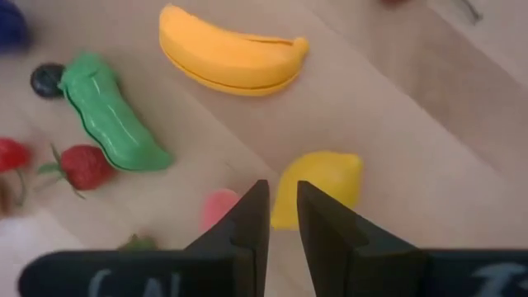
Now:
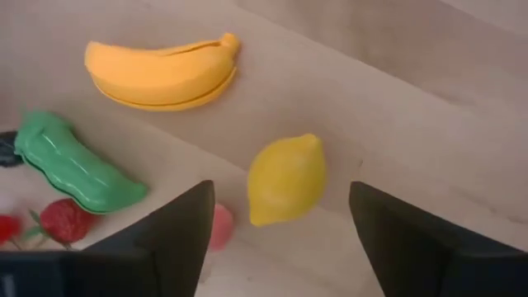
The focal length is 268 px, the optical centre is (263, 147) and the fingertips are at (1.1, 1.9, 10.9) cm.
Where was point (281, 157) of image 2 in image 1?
[321, 169]
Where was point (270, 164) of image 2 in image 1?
[308, 172]
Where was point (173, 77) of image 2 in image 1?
[243, 61]
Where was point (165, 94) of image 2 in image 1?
[228, 75]
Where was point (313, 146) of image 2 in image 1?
[354, 167]
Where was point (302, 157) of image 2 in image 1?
[340, 175]
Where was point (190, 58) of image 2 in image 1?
[264, 49]
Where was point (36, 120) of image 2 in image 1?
[88, 62]
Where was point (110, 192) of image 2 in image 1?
[138, 152]
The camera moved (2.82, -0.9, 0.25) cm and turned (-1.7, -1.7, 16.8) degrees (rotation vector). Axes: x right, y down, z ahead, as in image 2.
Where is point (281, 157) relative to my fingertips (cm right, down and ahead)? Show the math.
Match in image 1: (321, 169)
Lens distortion: small
With the camera's turn undone = (321, 169) rotated by (1.7, 1.7, -16.8) degrees = (332, 142)
Disparity in x = 332 - 281 = 51 px
Pixels from centre = 332 - 263 = 69 px
Depth = (focal length * move right - pixels from centre * move ahead) / disparity = (268 * 2.82 - 69 * 0.25) / 51 = (755.76 - 17.25) / 51 = 738.51 / 51 = 14.5 cm
Right of the camera = (x - centre x) * depth / focal length = (281 - 263) * 14.5 / 268 = 1.0 cm
Down from the camera = (y - centre y) * depth / focal length = (157 - 147) * 14.5 / 268 = 0.5 cm
From the fingertips = (right, down, depth) - fingertips = (1.0, 0.5, 14.5) - (1.1, 1.9, 10.9) = (-0.1, -1.4, 3.6) cm
Would the fingertips close on that exact spot? no
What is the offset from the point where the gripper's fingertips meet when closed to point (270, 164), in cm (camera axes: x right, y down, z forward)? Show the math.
Match in image 1: (308, 172)
Lens distortion: small
With the camera's turn undone = (308, 172) rotated by (1.7, 1.7, -16.8) degrees = (320, 149)
Disparity in x = 320 - 270 = 50 px
Pixels from centre = 320 - 263 = 57 px
Depth = (focal length * move right - pixels from centre * move ahead) / disparity = (268 * 2.82 - 57 * 0.25) / 50 = (755.76 - 14.25) / 50 = 741.51 / 50 = 14.8 cm
Right of the camera = (x - centre x) * depth / focal length = (270 - 263) * 14.8 / 268 = 0.4 cm
Down from the camera = (y - centre y) * depth / focal length = (164 - 147) * 14.8 / 268 = 0.9 cm
From the fingertips = (right, down, depth) - fingertips = (0.4, 0.9, 14.8) - (1.1, 1.9, 10.9) = (-0.7, -1.0, 3.9) cm
Would the fingertips close on that exact spot? no
